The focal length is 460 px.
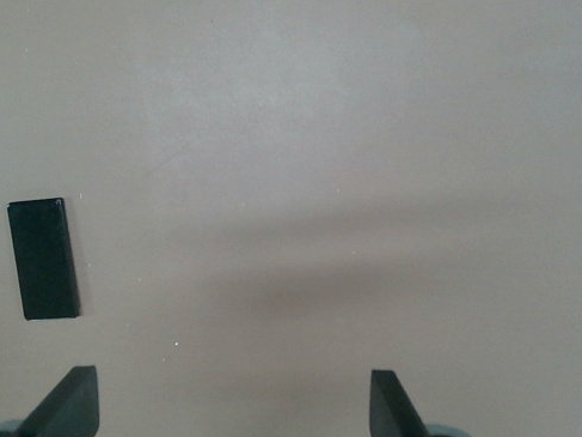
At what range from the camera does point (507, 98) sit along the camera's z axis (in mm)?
552

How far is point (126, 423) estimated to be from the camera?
24.45 inches

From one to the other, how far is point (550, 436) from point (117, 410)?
57.1cm

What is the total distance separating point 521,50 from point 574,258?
0.258 metres

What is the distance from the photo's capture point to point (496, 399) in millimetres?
608

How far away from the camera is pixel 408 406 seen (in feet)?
0.406

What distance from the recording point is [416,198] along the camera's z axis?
57.1 cm

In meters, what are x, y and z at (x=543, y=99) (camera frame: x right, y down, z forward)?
(0.296, -0.139, 0.552)

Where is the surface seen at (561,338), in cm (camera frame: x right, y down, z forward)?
(33.8, 15.0, 59.4)

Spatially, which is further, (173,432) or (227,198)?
(173,432)

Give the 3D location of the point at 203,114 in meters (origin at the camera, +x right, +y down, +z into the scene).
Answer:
(-0.107, -0.127, 0.558)

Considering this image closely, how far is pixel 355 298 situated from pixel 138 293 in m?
0.280

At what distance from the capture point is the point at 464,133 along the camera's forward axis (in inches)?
22.00

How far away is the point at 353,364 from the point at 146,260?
0.978 ft

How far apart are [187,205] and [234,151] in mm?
90

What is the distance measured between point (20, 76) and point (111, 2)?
14.6cm

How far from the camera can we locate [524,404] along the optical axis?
60.8 centimetres

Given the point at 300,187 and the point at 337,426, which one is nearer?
the point at 300,187

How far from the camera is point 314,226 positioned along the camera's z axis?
1.894 feet

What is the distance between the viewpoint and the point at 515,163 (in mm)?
563

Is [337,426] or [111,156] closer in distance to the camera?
[111,156]
